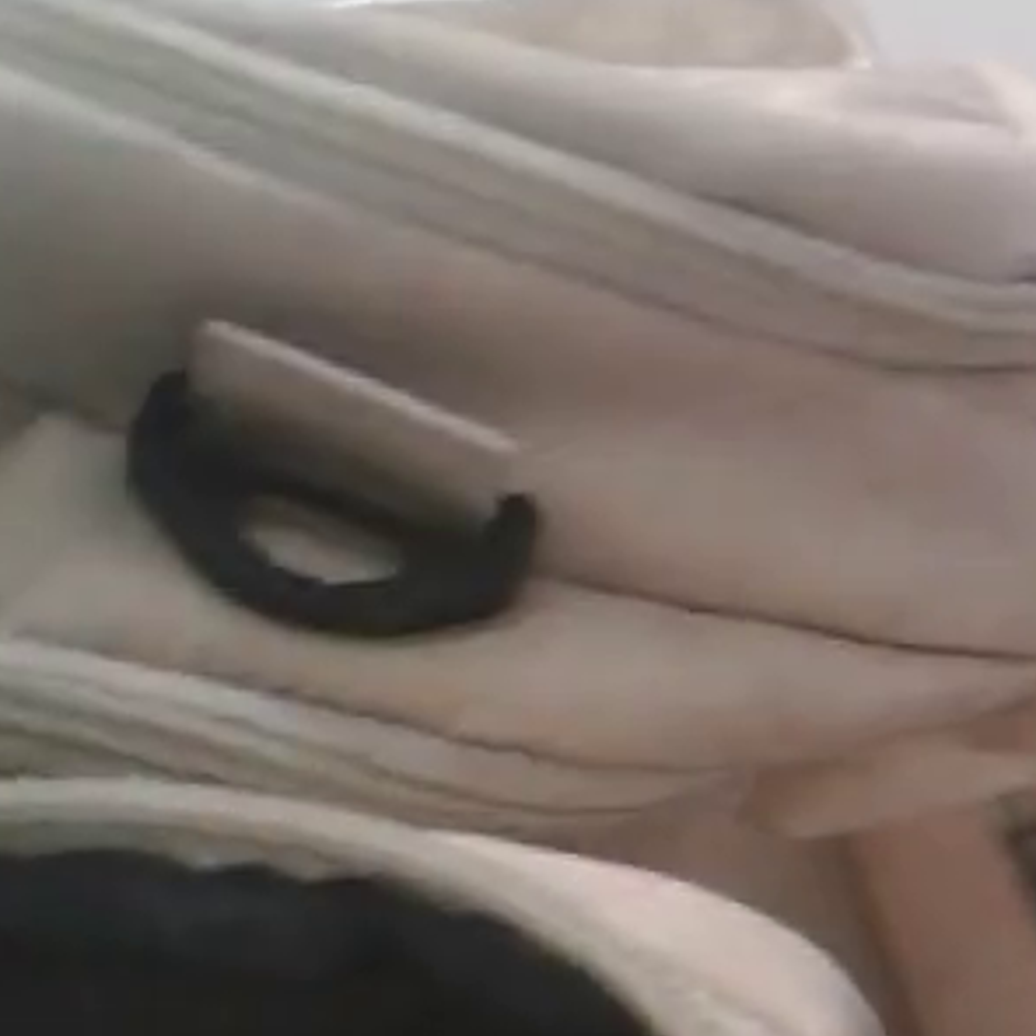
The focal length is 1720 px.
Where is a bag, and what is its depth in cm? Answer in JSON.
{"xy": [561, 565], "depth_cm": 23.0}
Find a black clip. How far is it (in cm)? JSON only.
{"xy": [197, 481], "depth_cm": 20.8}
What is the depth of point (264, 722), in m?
0.200
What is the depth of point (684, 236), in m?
0.221
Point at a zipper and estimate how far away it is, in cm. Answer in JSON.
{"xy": [376, 148], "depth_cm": 20.6}
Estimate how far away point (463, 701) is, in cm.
21.2
